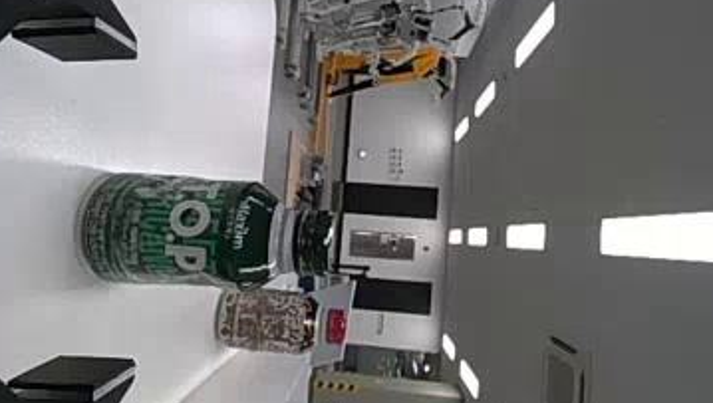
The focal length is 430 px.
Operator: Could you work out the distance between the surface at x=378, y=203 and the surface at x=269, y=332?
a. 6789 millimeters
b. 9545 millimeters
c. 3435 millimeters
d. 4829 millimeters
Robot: a. 6789 millimeters
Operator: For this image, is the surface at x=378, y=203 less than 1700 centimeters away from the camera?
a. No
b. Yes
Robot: b. Yes
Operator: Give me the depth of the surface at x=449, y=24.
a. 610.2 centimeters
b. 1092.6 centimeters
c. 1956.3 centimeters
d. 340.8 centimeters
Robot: d. 340.8 centimeters
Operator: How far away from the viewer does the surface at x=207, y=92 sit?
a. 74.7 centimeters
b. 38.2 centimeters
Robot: b. 38.2 centimeters
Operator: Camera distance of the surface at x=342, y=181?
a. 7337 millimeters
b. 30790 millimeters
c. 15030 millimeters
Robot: a. 7337 millimeters
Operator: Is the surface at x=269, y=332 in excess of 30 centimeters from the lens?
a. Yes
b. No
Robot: a. Yes
